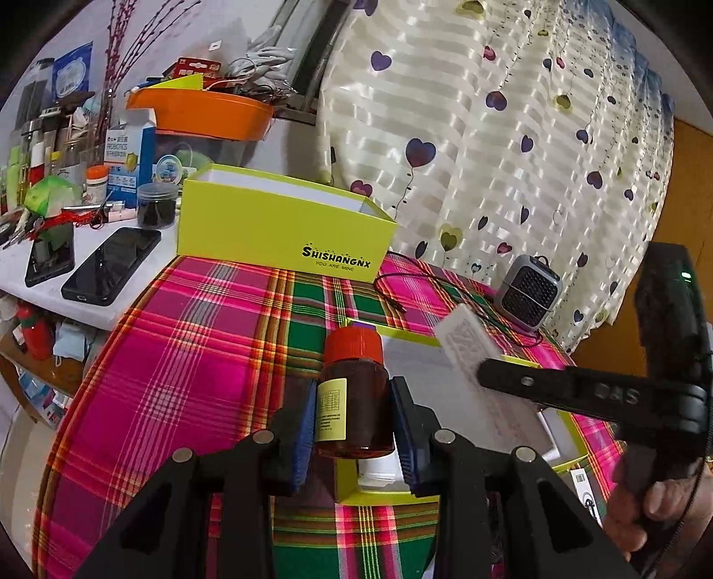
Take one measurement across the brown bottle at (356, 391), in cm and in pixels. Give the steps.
Real size ≈ 3.0 cm
Edges: (317, 391), (389, 391)
Size in pixels = 389 − 317 = 72 px
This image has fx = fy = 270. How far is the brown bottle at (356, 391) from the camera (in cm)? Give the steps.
Depth = focal length × real size ÷ size in pixels = 270 × 3.0 ÷ 72 = 11.2 cm
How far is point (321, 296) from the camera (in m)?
0.319
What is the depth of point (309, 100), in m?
0.490
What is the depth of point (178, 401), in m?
0.154
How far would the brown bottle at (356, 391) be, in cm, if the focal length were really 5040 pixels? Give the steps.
Depth = focal length × real size ÷ size in pixels = 5040 × 3.0 ÷ 72 = 210.0 cm
